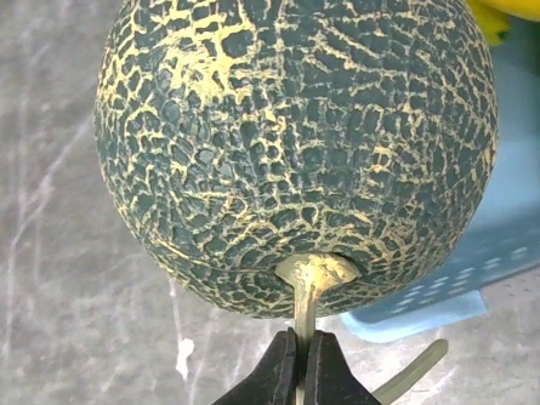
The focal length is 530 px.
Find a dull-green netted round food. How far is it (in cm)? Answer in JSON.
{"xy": [296, 136], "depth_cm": 10.9}
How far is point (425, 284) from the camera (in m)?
0.289
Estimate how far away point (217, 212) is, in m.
0.118
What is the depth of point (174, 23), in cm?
11.0
